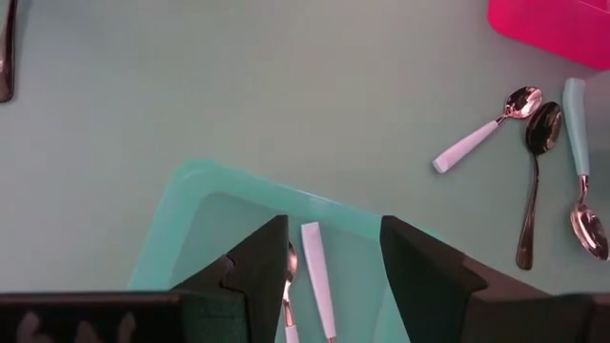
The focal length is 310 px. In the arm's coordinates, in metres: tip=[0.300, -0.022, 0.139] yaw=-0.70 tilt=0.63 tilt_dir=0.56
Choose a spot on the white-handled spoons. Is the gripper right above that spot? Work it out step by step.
White-handled spoons: pixel (319, 276)
Spot straight below the gripper: (281, 241)
Error right in the picture ~ 0.030 m
Error up in the picture ~ -0.028 m
Picture right, in the arm's axes = (cos(yaw), sin(yaw)) = (cos(-0.70), sin(-0.70)) = (0.765, -0.644)
Picture up, in the arm's axes = (-sin(yaw), cos(yaw)) = (0.644, 0.765)
Move = error right * picture right + error up * picture up = 0.030 * (0.765, -0.644) + (-0.028) * (0.644, 0.765) = (0.005, -0.041) m
Target = tip + move = (0.300, -0.022) + (0.005, -0.041) = (0.305, -0.063) m
Length of the move = sqrt(0.005**2 + (-0.041)**2) = 0.041 m
Lined up (within 0.02 m)? 0.041 >= 0.02, so no
